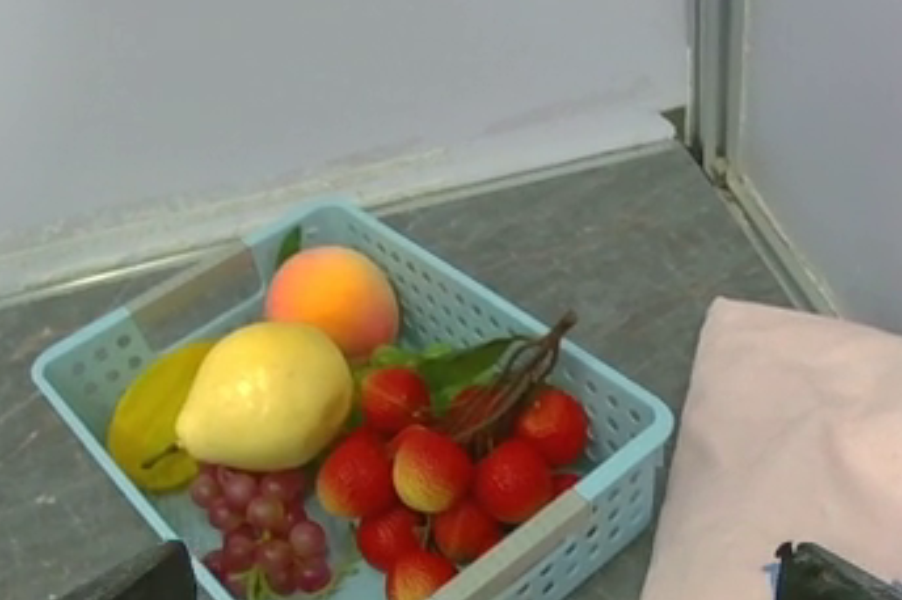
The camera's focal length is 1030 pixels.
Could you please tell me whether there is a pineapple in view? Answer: No, there is no pineapple in view.
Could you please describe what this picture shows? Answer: A light blue plastic basket holding various fruits, some of which look artificial, sits on a grey surface beside a pale pink cloth, with light-coloured walls behind.
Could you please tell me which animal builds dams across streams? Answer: The beaver.
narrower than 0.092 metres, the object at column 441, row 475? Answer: yes
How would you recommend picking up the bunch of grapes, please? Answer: Grip the bunch gently around its middle and lift slowly so that no grapes come loose.
